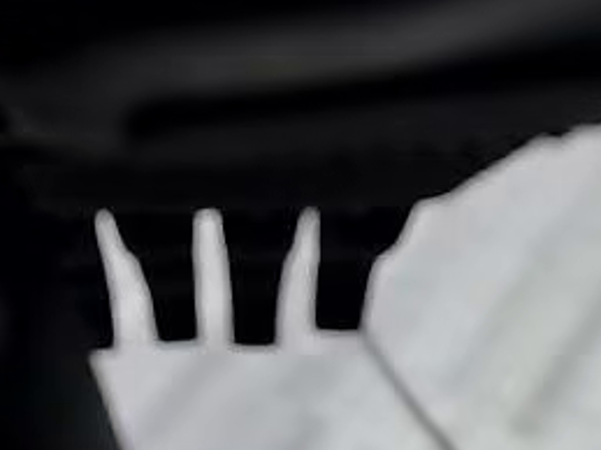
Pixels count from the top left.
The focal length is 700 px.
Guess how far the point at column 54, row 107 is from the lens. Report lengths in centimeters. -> 5.7 cm
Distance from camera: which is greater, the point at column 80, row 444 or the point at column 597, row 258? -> the point at column 597, row 258
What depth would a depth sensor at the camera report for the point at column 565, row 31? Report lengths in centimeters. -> 5.7 cm
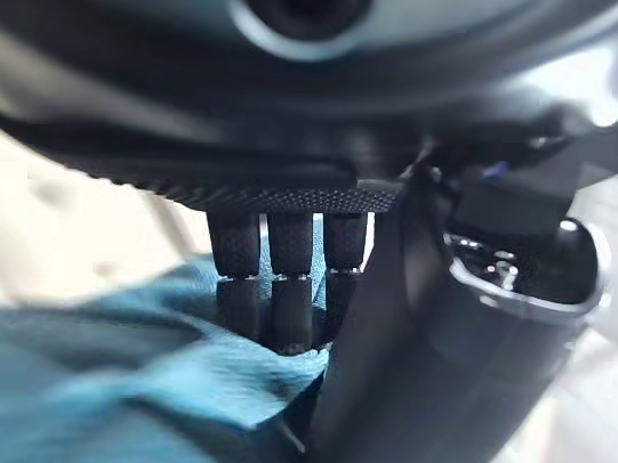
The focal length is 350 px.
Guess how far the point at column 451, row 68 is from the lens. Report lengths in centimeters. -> 5.0 cm
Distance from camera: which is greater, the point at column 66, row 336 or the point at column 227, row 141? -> the point at column 66, row 336
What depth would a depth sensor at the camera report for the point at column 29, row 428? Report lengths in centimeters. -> 7.3 cm
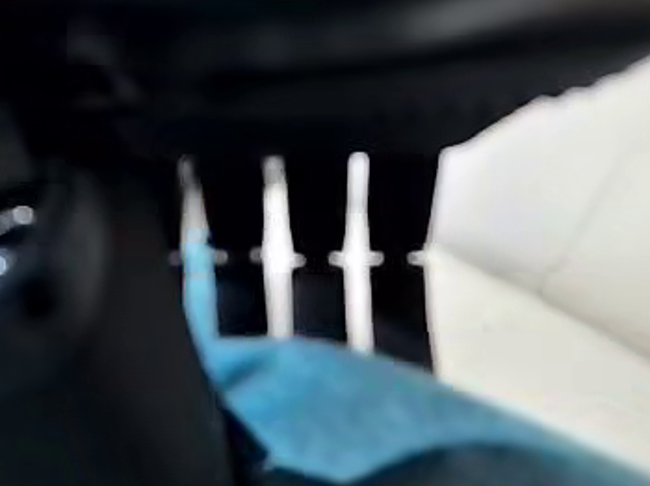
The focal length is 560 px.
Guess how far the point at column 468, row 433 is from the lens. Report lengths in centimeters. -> 9.7 cm
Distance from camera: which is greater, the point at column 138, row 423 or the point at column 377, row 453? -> the point at column 377, row 453
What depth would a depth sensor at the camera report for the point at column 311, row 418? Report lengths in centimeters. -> 10.2 cm
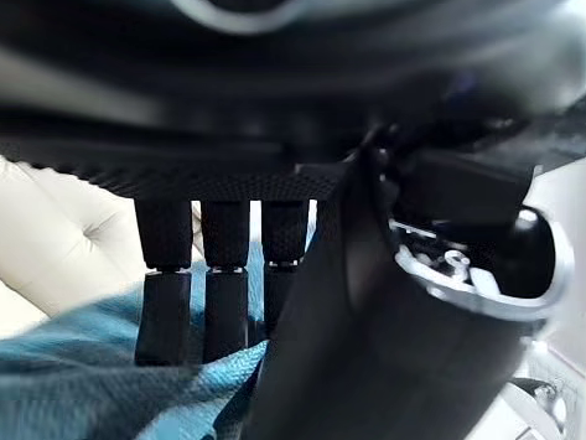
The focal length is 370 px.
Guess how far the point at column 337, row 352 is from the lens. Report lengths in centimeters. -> 6.4 cm
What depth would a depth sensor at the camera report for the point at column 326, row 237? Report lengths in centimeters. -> 6.8 cm
